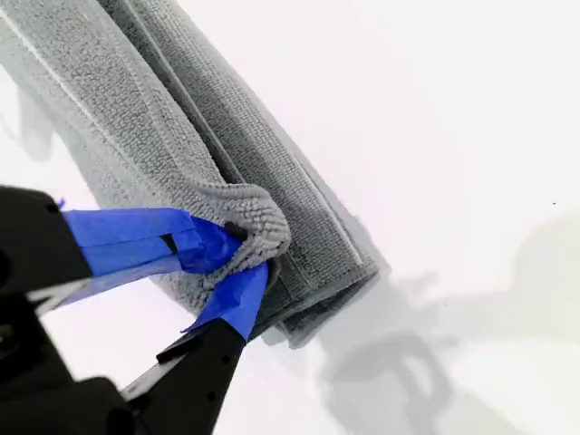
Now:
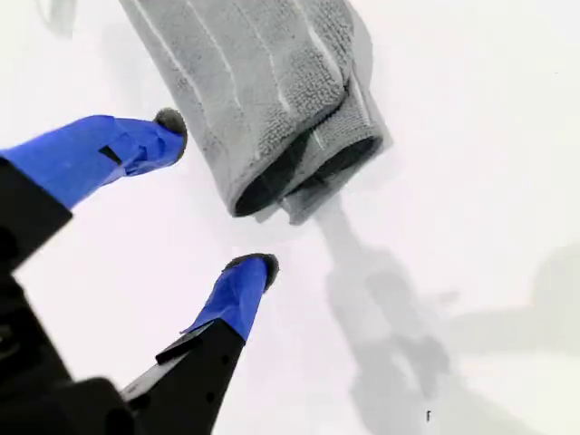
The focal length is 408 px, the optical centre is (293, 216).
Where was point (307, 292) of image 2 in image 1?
[305, 406]
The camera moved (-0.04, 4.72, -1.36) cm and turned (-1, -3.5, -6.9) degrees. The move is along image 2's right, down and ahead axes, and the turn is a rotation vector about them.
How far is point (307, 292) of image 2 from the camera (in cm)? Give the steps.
Match in image 1: (305, 406)
Lens distortion: small
Without the rotation = (305, 406) rotated by (1, 3.5, 6.9) degrees = (307, 399)
Parallax in y = 399 − 292 = 107 px
Pixels from centre = 399 − 216 = 183 px
Depth = (focal length × move down − pixels from centre × move ahead) ÷ parallax = (408 × 4.72 − 183 × (-1.36)) ÷ 107 = (1925.76 − (-248.88)) ÷ 107 = 2174.64 ÷ 107 = 20.3 cm
